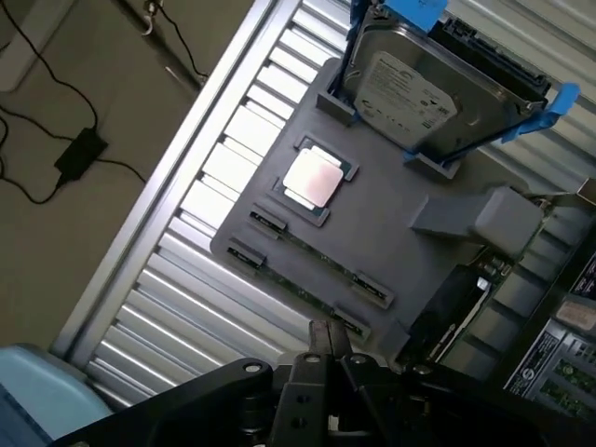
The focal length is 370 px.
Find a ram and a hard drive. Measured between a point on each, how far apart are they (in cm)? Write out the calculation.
Ram: at (300, 290), depth ≈ 32.9 cm
Hard drive: at (413, 89), depth ≈ 22.0 cm
Offset in the image plane ≈ 15.5 cm
Depth offset = 32.9 − 22.0 = 10.9 cm
Straight-line distance = √(offset in the image plane² + depth offset²) = √(15.5² + 10.9²) = 18.9 cm
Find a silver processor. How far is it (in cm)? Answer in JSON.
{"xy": [314, 180], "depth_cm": 31.2}
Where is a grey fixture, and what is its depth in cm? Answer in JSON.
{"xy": [391, 238], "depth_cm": 32.7}
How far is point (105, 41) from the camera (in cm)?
116.4
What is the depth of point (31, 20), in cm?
115.0
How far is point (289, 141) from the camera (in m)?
0.326
